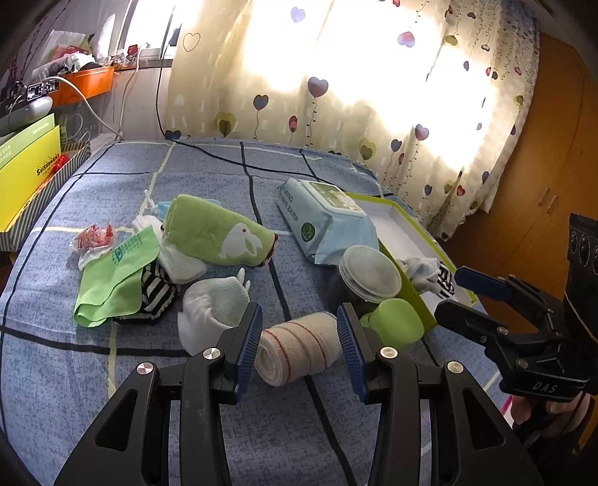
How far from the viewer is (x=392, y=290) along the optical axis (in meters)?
0.21

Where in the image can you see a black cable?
[224,159]

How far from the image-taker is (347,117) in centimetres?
58.7

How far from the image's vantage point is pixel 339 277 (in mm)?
221

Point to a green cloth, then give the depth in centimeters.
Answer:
(112, 277), 17.0 centimeters

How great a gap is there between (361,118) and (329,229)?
0.56 metres

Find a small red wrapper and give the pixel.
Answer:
(93,239)

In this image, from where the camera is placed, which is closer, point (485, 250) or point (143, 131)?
point (143, 131)

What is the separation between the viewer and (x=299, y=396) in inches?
6.44

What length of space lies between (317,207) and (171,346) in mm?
219

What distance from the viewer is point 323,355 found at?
16.1 cm

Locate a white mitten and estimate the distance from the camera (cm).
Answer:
(213, 307), 16.4 cm

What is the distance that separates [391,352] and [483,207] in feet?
3.76

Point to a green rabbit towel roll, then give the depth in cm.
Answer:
(217, 232), 20.9 cm

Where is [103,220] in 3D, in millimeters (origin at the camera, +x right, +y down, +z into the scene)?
(-260, -41, 225)

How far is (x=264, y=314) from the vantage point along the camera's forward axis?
0.22 meters

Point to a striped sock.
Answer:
(157, 295)

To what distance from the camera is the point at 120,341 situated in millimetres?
143

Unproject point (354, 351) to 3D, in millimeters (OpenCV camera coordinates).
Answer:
(23, 40, 82)

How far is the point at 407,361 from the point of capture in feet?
0.23

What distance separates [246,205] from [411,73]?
66.8 cm

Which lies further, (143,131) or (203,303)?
(143,131)

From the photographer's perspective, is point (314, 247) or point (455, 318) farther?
point (314, 247)
